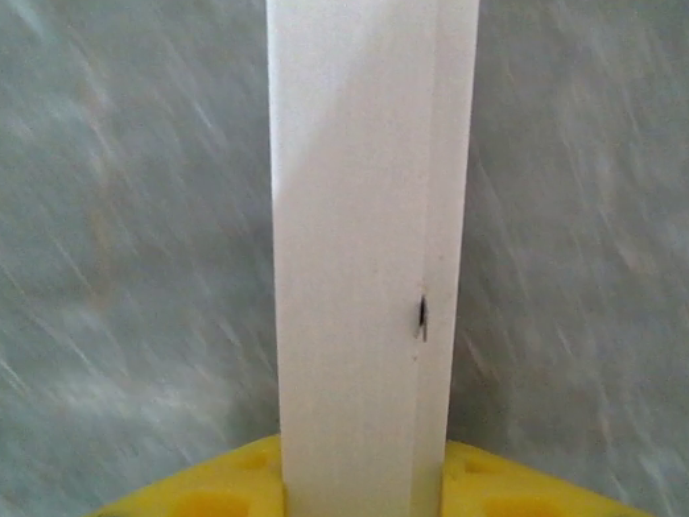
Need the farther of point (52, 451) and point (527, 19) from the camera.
point (52, 451)
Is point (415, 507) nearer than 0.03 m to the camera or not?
no
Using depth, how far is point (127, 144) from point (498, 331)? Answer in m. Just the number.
0.070
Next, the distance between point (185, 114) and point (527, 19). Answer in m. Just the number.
0.055
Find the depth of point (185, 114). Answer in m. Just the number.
0.083
